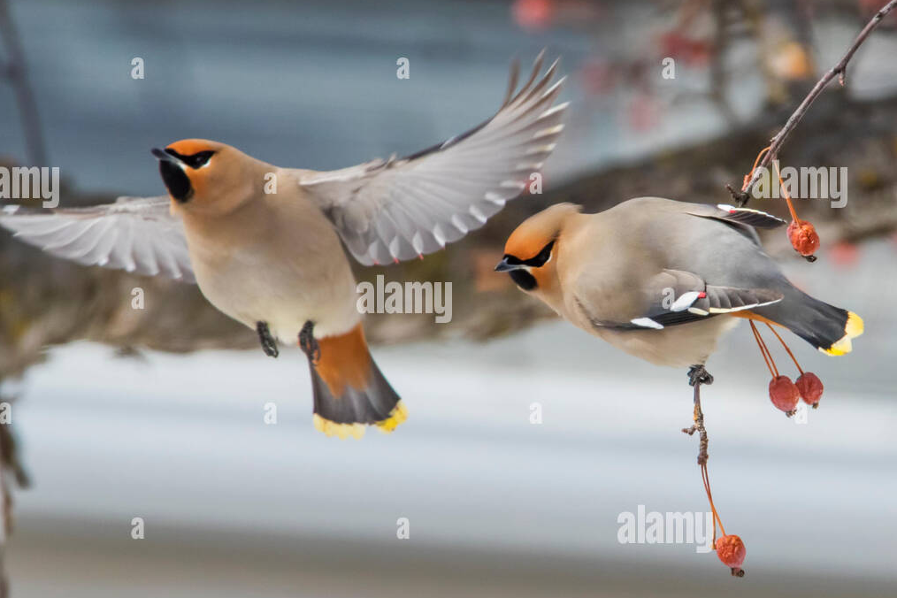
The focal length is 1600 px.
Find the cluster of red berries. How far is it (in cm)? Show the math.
Pixel: (785, 384)
Edges: (749, 320), (813, 407)
Apparent span = sqrt((813 - 749)^2 + (407 - 320)^2) = 108 px
Physical span: about 4.8 cm
Distance = focal length * physical span / apparent span = 1600 * 4.8 / 108 = 71.1 cm
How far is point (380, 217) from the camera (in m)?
0.770
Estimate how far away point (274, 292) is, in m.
0.766
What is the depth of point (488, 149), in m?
0.712
